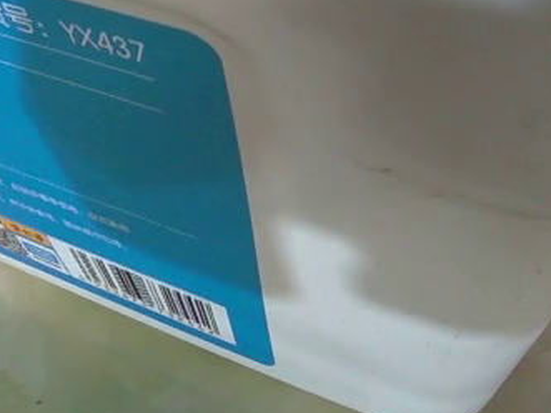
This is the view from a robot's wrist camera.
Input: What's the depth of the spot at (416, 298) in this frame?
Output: about 105mm
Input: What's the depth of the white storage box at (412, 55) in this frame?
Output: about 60mm
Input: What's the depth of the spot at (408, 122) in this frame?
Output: about 70mm
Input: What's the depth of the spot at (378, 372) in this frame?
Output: about 135mm
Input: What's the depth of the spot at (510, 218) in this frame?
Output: about 79mm
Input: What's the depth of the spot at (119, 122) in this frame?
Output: about 100mm
